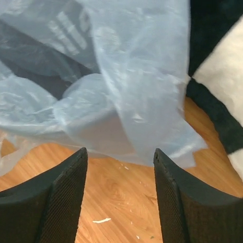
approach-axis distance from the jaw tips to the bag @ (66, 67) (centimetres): 16.2
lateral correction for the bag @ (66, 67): left
